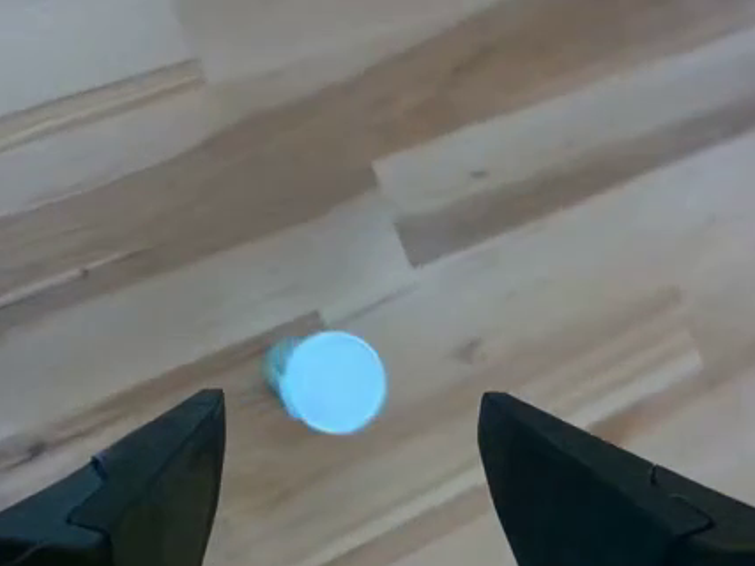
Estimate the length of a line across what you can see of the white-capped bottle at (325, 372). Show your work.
Physical size ~ 2.6 cm
Opposite edges: (325, 331), (325, 432)
Size in the image = 432 - 331 = 101 px
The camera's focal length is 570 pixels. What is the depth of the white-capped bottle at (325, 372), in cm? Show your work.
Distance = focal length * physical size / size in the image = 570 * 2.6 / 101 = 14.7 cm
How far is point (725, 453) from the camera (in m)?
0.253
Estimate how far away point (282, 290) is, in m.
0.208
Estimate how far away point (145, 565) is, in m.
0.066
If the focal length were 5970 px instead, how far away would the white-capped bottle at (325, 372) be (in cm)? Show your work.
Distance = focal length * physical size / size in the image = 5970 * 2.6 / 101 = 153.7 cm
